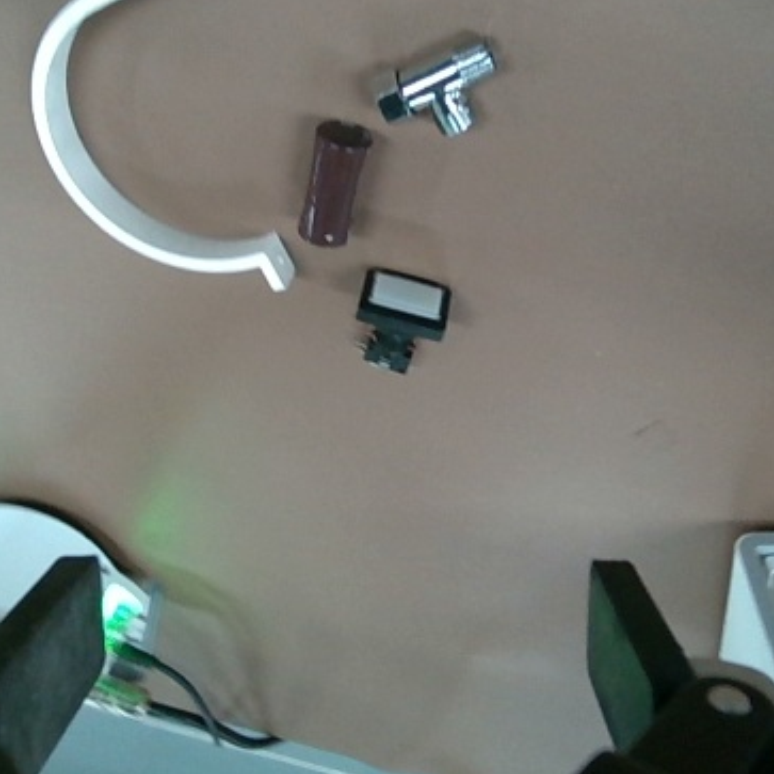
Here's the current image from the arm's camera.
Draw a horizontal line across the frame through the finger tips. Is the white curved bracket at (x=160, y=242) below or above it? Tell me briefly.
In the frame, the white curved bracket at (x=160, y=242) is above the finger tips.
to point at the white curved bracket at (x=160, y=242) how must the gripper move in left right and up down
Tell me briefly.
Jog 12.3 centimeters to the left and 6.4 centimeters up.
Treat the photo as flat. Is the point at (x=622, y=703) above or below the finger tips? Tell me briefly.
The point at (x=622, y=703) appears below the finger tips in the photo.
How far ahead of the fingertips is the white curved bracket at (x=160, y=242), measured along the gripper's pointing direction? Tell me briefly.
Roughly 30.7 centimeters.
